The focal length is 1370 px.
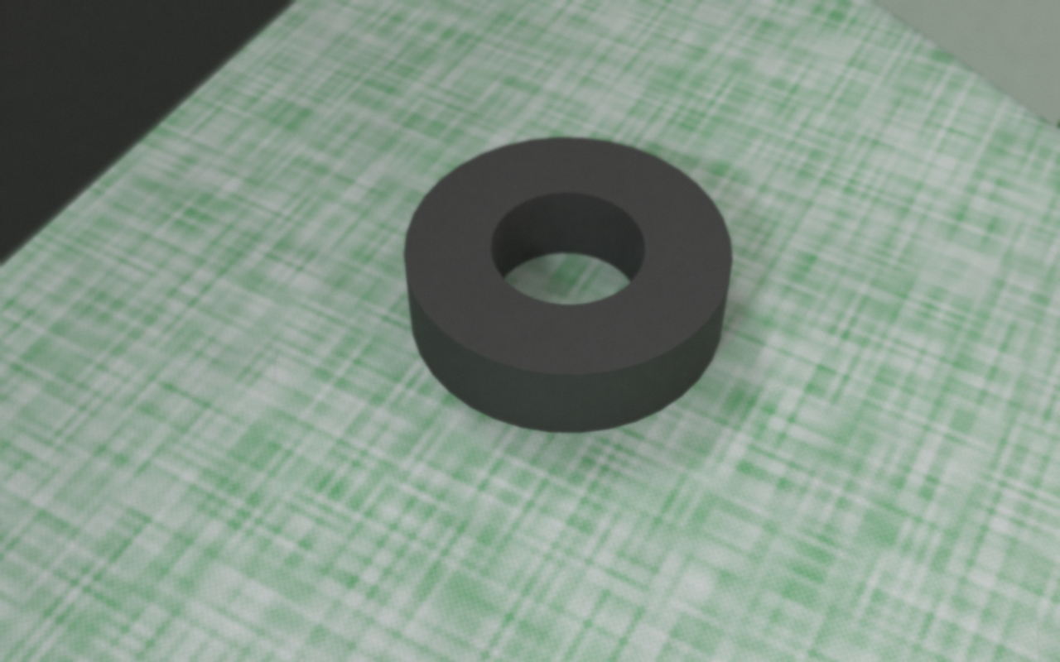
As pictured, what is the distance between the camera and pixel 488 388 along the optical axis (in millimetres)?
272

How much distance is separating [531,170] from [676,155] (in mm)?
47

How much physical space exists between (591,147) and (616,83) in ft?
0.16

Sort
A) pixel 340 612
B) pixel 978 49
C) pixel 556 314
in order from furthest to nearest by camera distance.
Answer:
pixel 978 49 > pixel 556 314 > pixel 340 612

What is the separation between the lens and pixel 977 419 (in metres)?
0.28

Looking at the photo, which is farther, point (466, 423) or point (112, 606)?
point (466, 423)

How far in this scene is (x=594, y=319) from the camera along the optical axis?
0.27 m

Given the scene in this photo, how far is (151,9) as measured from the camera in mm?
583

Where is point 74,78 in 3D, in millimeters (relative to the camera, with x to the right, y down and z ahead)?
(-185, -103, 557)

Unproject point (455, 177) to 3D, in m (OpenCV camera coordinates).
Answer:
(-0.016, -0.033, 0.297)

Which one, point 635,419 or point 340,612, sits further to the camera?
point 635,419

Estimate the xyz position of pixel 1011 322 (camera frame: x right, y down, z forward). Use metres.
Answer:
(0.103, -0.002, 0.295)

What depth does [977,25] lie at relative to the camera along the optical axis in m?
0.34

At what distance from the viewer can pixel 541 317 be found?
0.889ft

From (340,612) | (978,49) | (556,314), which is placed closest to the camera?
(340,612)

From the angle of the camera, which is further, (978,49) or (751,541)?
(978,49)

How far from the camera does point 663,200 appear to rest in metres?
0.29

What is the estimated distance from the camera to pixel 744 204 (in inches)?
12.54

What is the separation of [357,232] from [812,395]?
10.8 cm

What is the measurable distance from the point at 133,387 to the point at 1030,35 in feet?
0.73

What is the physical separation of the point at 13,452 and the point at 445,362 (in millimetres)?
88

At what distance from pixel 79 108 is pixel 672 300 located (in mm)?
373

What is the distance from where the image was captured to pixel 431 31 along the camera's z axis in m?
0.36
